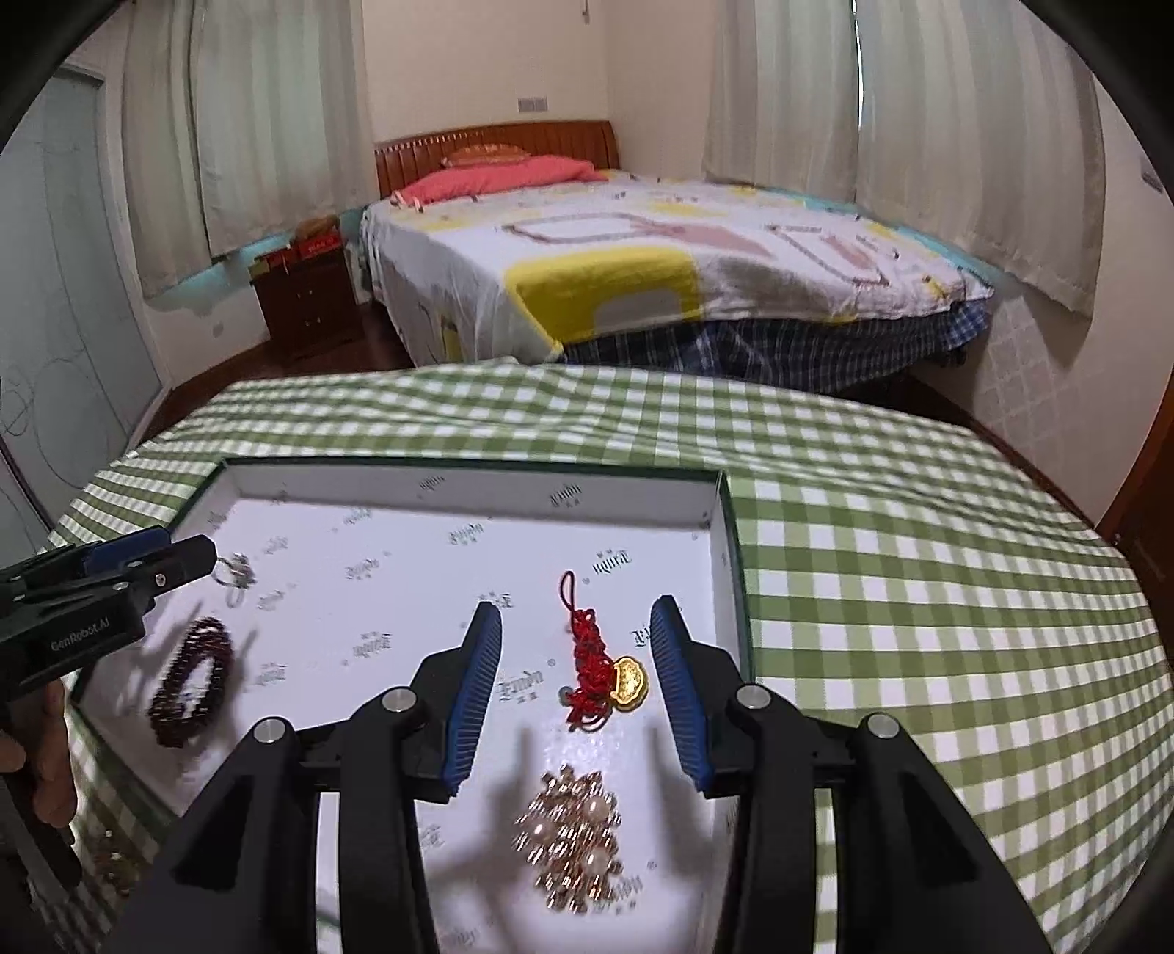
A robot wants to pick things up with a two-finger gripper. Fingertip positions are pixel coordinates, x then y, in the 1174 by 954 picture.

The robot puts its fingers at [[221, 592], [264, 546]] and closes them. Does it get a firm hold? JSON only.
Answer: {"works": true}

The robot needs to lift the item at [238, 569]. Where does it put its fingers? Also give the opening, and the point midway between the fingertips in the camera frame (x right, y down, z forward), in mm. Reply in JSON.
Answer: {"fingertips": [[216, 599], [266, 539]], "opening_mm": 51, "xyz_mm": [-200, 39, 216]}

